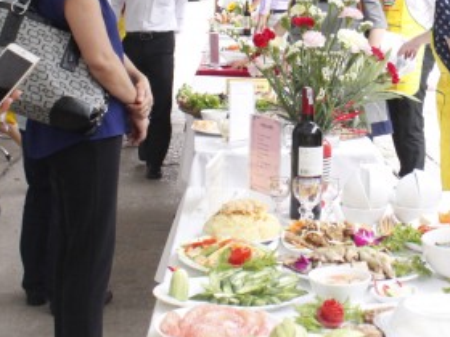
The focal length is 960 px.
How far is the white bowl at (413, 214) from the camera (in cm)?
258.4
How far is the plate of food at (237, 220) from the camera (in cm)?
245.9
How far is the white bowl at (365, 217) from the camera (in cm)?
262.3
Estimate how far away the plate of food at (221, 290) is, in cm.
205.5
